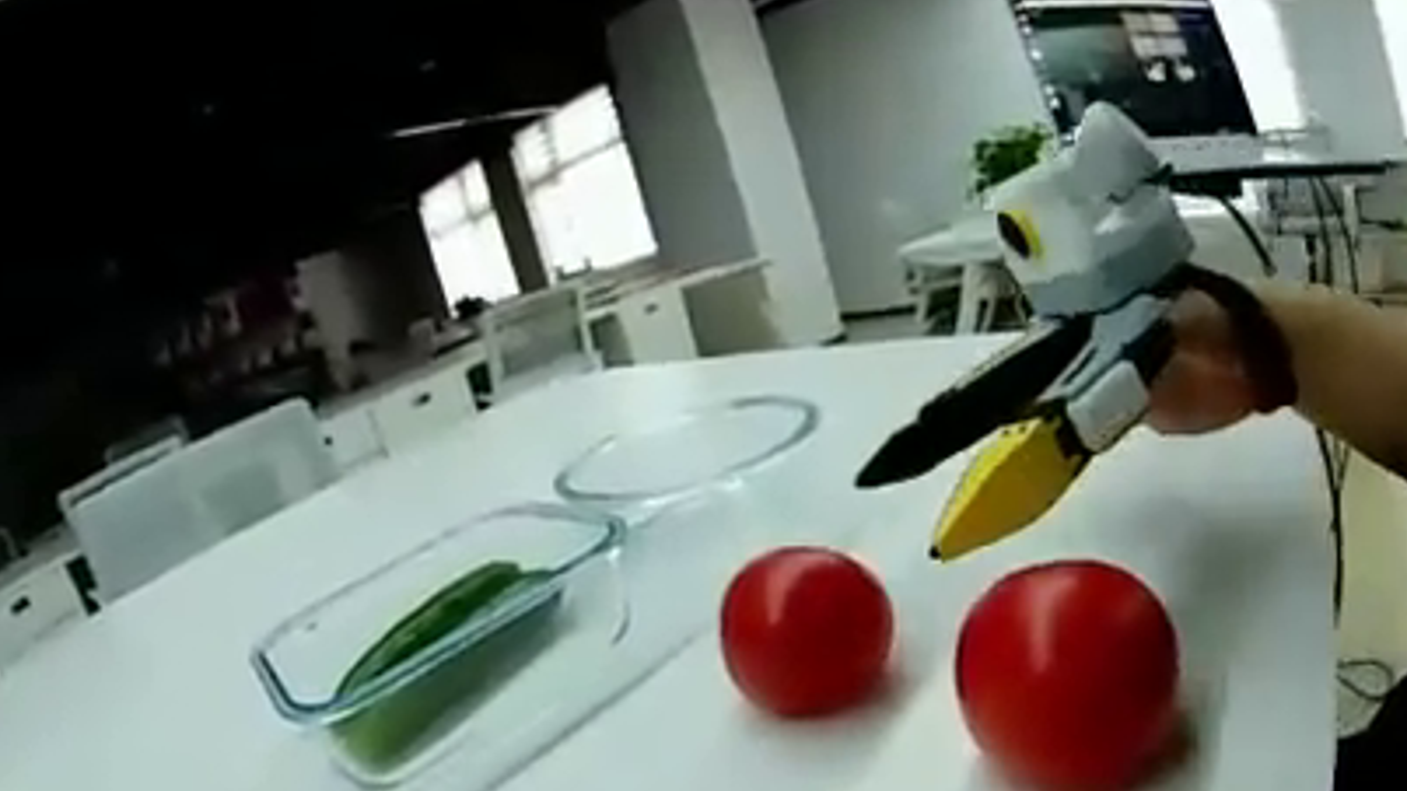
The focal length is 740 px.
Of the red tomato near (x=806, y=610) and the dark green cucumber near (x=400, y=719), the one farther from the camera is the dark green cucumber.
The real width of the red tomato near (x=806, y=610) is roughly 2.5 inches.
